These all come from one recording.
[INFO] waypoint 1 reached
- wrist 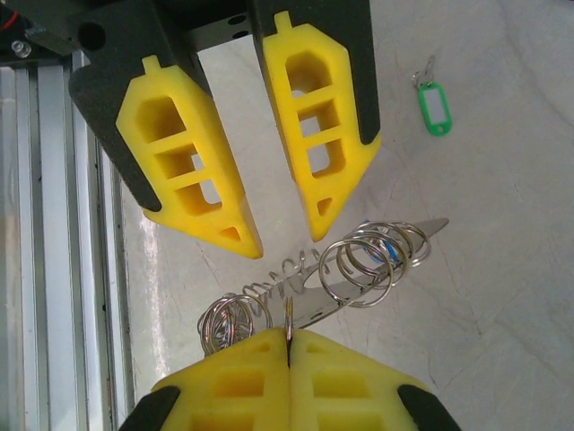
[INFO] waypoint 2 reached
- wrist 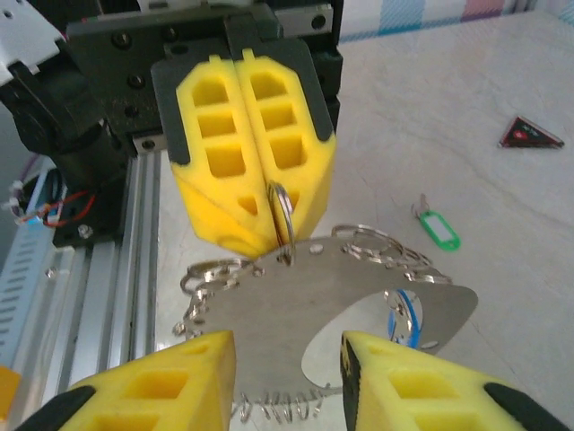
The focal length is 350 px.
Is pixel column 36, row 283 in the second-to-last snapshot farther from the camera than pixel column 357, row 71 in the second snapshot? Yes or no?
No

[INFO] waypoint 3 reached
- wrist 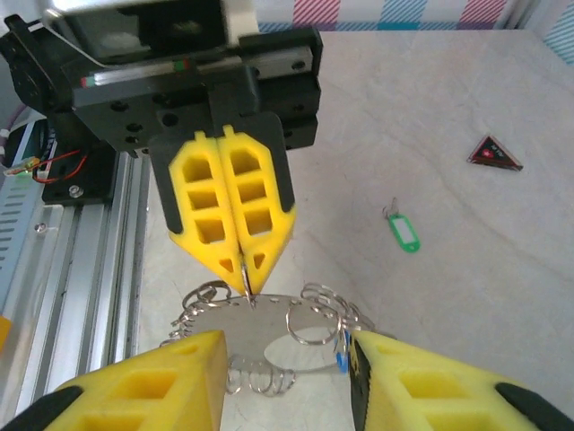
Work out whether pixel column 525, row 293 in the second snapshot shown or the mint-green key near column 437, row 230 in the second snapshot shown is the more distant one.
The mint-green key near column 437, row 230 in the second snapshot shown

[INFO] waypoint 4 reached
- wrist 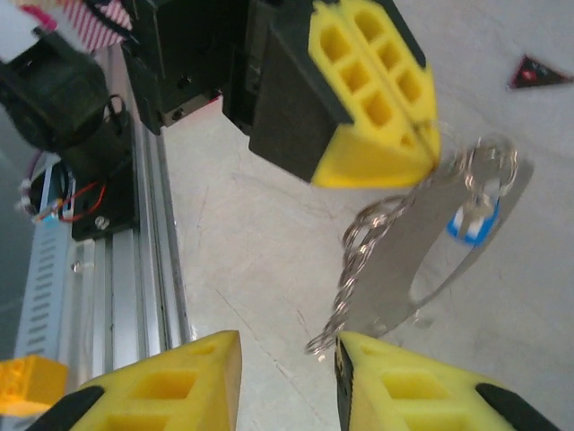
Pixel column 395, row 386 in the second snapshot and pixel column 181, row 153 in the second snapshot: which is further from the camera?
Pixel column 181, row 153 in the second snapshot

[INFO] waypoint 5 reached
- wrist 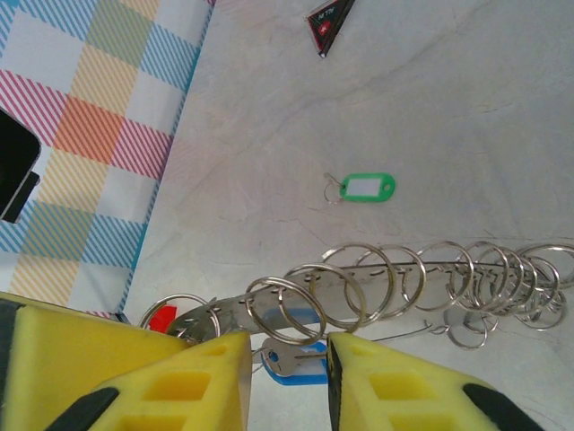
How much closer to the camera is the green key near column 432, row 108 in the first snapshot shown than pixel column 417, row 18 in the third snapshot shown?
40.1 cm

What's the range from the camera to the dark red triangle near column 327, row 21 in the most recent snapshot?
About 34.8 cm

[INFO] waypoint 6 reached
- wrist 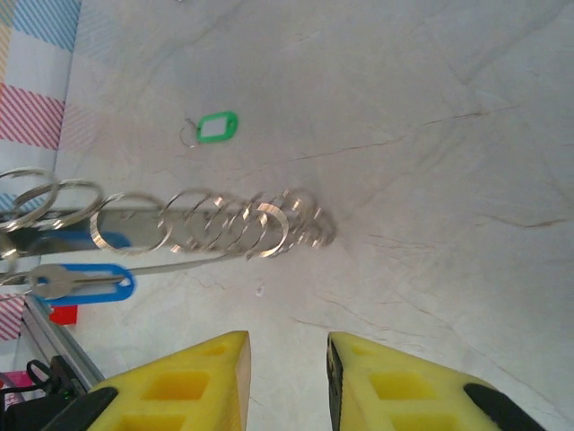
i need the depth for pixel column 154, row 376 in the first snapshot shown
About 27.5 cm

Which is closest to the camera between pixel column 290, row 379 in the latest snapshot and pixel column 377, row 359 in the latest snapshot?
Pixel column 377, row 359 in the latest snapshot

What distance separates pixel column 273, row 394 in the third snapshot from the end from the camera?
About 25.7 cm

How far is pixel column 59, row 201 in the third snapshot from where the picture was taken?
About 36.8 cm

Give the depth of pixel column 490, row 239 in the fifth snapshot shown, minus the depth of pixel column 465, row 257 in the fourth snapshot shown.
-9.3 cm

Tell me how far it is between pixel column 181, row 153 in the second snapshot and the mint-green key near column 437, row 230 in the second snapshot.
About 29.7 cm

